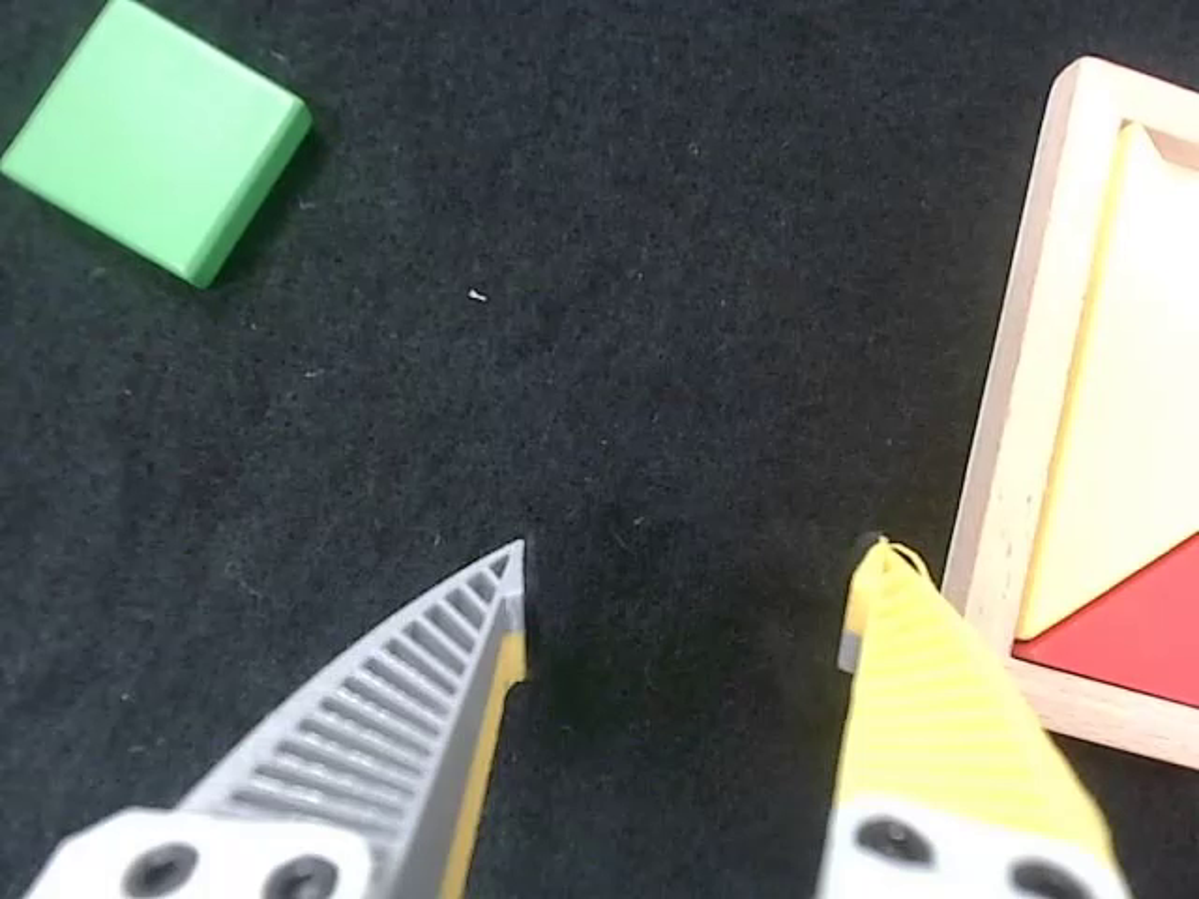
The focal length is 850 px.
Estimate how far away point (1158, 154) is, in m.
0.162
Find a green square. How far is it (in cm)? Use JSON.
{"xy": [158, 133], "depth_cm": 14.1}
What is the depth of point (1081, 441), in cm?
15.3
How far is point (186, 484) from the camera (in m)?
0.143
